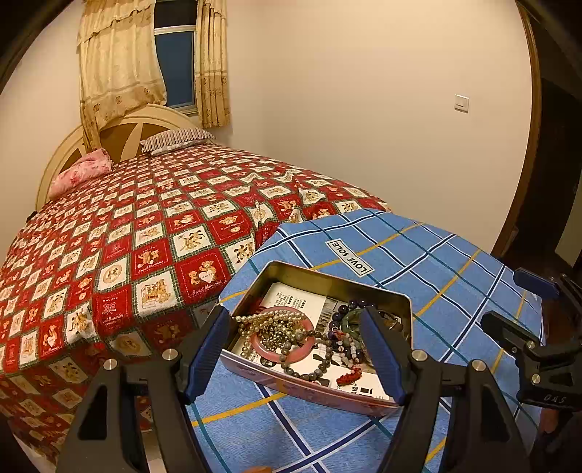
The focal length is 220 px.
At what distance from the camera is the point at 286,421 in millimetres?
172

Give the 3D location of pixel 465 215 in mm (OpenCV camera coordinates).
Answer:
(1035, -211, 1040)

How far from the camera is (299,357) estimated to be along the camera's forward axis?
9.16 inches

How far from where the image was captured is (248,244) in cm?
43.8

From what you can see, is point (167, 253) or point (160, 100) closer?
point (167, 253)

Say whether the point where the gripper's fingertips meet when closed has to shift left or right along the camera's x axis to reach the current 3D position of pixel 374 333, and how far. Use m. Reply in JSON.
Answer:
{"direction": "right", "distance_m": 0.038}

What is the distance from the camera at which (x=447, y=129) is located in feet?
3.007

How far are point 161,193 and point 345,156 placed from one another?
137.0 cm

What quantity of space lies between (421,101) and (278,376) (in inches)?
59.18

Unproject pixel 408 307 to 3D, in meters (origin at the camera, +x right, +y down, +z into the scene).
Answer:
(0.146, 0.072, 0.250)

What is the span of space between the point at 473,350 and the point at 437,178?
1228mm

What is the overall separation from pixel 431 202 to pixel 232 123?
2.033 metres

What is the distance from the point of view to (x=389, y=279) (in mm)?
347

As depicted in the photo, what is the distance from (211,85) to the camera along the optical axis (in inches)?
62.84

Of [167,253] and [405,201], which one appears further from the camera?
[405,201]

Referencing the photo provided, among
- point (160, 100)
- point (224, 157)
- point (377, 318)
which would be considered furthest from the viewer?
point (160, 100)

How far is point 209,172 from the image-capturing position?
0.868 metres

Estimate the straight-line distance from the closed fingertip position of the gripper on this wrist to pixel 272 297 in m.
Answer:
0.178

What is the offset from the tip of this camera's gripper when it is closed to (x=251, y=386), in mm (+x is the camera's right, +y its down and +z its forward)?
(-44, 109, 72)

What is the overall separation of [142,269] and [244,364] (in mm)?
303

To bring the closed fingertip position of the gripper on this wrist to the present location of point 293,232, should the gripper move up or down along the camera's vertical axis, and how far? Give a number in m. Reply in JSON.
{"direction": "up", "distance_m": 0.069}

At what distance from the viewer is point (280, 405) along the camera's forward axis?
18.7 centimetres

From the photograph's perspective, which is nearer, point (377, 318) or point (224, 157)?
point (377, 318)

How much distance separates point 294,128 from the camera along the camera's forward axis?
1900 mm

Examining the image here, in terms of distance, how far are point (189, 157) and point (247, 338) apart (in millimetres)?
1327

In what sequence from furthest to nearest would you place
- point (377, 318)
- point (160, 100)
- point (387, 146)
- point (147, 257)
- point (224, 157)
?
point (160, 100) > point (387, 146) > point (224, 157) > point (147, 257) > point (377, 318)

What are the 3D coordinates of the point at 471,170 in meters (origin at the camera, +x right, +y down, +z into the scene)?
(1.012, -0.456, 0.902)
